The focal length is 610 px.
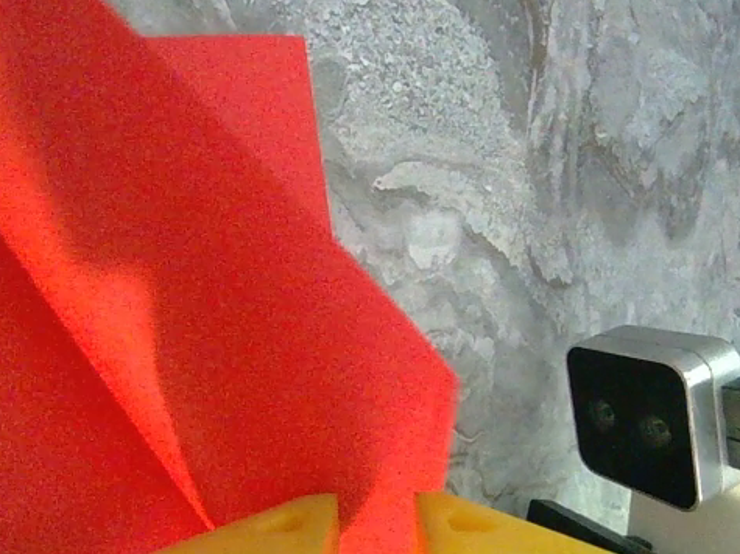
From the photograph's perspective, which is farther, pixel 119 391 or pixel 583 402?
pixel 583 402

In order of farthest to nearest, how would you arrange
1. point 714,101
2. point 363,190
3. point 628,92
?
point 714,101 → point 628,92 → point 363,190

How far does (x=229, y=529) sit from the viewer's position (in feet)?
0.248

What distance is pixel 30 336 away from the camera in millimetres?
75

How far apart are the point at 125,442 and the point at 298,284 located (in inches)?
1.31

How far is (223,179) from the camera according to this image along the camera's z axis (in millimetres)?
84

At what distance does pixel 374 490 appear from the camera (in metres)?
0.098

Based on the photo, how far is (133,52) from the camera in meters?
0.077

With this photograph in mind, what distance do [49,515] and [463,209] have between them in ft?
0.406

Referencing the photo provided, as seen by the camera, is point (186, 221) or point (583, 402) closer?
point (186, 221)

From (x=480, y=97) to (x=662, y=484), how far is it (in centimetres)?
11.7

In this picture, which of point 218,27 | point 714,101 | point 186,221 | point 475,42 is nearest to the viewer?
point 186,221

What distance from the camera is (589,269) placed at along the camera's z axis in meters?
0.244

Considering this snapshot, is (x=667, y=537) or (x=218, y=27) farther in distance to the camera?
(x=667, y=537)

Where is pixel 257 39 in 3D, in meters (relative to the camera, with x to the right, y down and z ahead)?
(-0.020, -0.042, 0.109)

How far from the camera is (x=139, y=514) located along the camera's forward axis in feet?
0.281

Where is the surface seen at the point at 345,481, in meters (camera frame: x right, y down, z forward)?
(-0.004, 0.032, 0.095)

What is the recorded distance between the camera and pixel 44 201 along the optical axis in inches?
2.86

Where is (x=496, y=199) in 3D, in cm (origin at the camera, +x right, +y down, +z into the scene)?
(3.7, -2.3, 18.2)

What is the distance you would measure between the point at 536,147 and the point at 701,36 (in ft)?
0.784

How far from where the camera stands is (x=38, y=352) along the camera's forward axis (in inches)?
3.00

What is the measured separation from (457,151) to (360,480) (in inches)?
3.83

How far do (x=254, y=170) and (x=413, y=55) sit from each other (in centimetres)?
7.6
